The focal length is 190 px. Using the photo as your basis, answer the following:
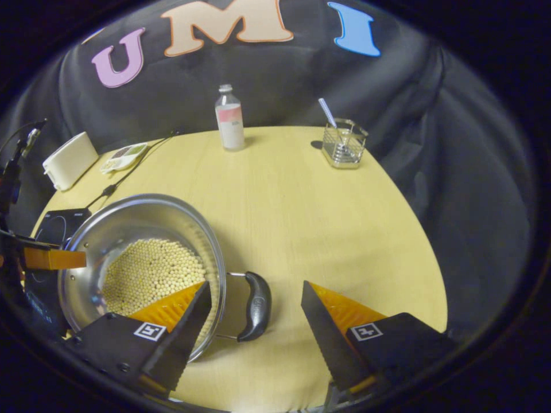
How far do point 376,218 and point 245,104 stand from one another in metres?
0.515

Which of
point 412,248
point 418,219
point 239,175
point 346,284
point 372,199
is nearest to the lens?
point 346,284

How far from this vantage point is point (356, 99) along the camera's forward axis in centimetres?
45.4

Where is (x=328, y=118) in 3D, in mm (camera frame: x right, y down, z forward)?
(121, -222, 361)

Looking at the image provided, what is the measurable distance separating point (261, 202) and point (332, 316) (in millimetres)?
249

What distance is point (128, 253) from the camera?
221 millimetres

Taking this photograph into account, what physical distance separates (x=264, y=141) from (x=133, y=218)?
38.9cm

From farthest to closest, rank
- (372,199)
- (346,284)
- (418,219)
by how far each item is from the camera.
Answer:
(418,219)
(372,199)
(346,284)

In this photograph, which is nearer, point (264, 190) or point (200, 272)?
point (200, 272)

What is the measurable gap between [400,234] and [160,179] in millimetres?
511

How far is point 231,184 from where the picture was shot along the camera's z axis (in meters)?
0.355

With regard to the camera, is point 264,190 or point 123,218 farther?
point 264,190

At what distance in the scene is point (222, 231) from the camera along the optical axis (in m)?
0.274

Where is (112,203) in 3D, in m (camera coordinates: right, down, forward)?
(-0.245, -0.006, 0.201)

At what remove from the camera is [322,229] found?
0.901 ft

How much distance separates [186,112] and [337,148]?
0.500 meters

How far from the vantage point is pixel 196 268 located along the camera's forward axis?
0.216 meters

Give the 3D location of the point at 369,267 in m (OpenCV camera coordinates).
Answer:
(0.135, 0.094, 0.224)

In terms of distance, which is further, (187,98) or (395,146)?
(395,146)

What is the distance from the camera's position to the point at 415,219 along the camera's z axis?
278 mm

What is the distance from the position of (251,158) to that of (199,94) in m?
0.330

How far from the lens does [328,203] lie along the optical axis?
1.022 ft

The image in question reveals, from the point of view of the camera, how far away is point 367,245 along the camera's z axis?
25.0 cm
